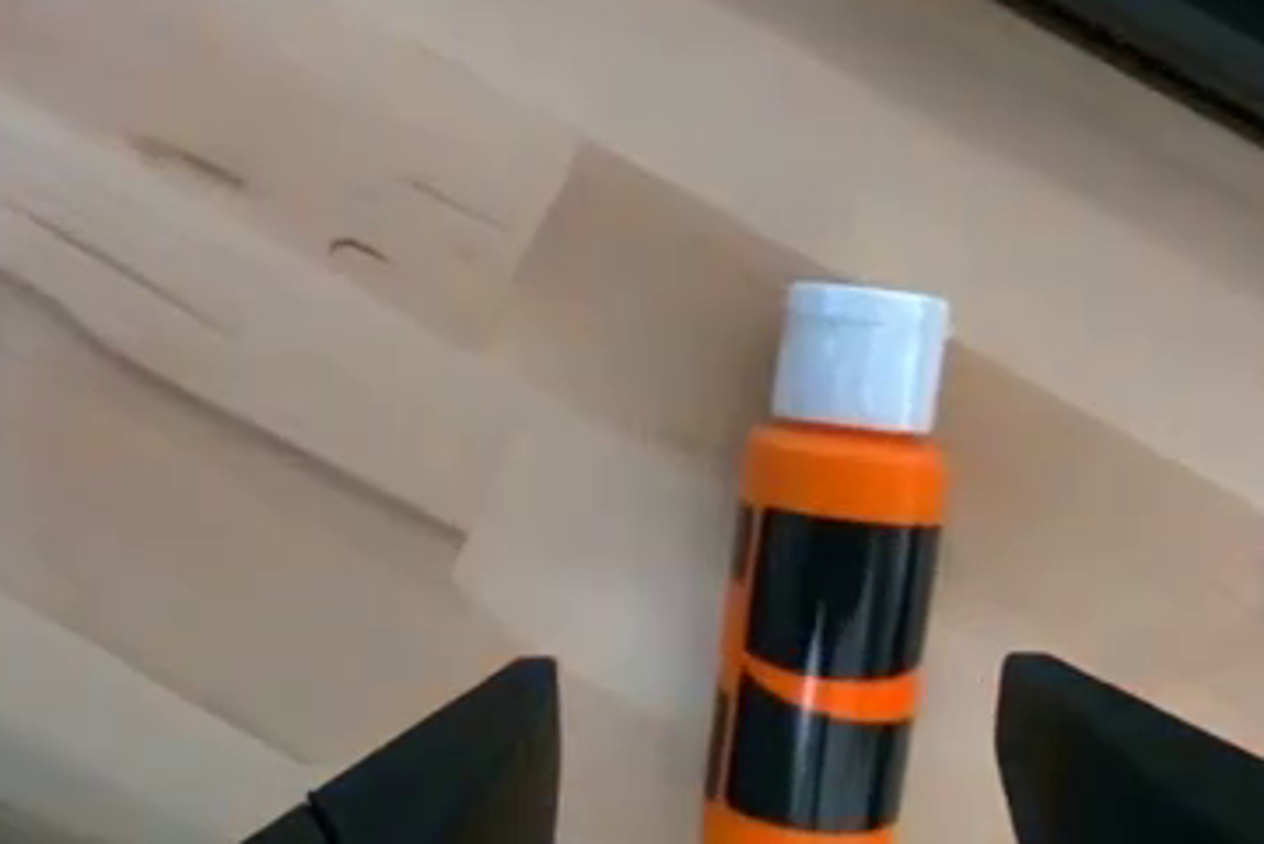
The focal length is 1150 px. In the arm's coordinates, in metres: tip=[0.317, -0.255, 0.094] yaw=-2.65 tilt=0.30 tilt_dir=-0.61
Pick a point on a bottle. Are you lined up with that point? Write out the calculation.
Bottle: pixel (838, 523)
Spot straight below the gripper: (827, 598)
Offset right in the image ≈ 0.002 m
Offset up in the image ≈ 0.012 m
Image right, in the arm's axes = (cos(yaw), sin(yaw)) = (cos(-2.65), sin(-2.65)) = (-0.882, -0.472)
Image up, in the arm's axes = (-sin(yaw), cos(yaw)) = (0.472, -0.882)
Move = offset right × image right + offset up × image up = 0.002 × (-0.882, -0.472) + 0.012 × (0.472, -0.882) = (0.004, -0.012) m
Goal = tip + move = (0.317, -0.255) + (0.004, -0.012) = (0.321, -0.267) m
Length of the move = √(0.004² + (-0.012)²) = 0.013 m
Lined up (within 0.02 m)? 0.013 < 0.02, so yes
